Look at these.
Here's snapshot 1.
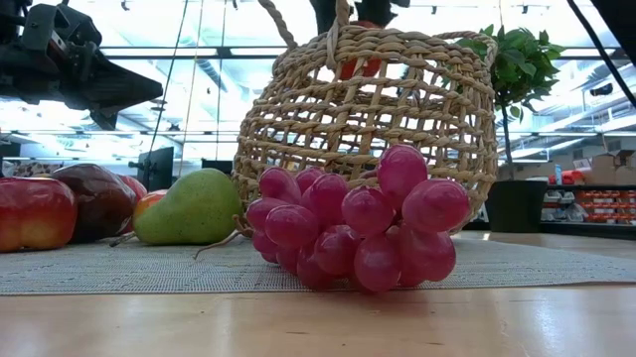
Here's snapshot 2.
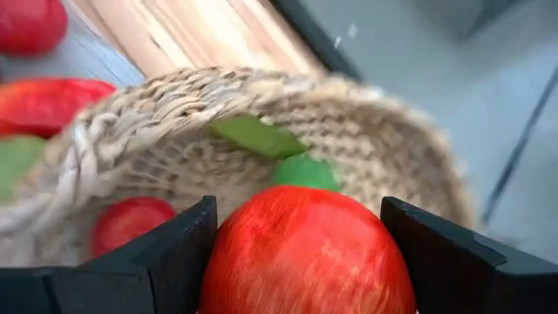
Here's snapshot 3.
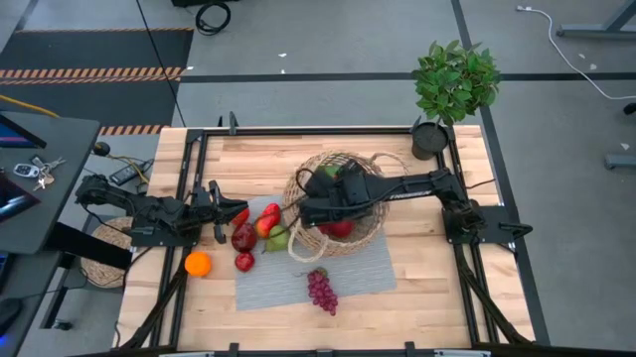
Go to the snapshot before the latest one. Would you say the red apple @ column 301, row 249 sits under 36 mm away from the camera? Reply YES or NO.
NO
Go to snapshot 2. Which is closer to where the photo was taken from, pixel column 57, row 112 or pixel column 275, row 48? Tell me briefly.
Pixel column 57, row 112, I think.
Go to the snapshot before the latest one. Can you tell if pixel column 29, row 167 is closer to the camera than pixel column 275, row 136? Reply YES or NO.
YES
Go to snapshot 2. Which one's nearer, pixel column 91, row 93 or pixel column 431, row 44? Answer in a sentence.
It looks like pixel column 91, row 93 is nearer.
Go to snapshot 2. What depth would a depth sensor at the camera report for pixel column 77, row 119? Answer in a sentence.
I'd say 195 mm.
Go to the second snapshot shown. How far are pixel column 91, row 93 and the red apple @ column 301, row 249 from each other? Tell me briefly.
Around 277 mm.
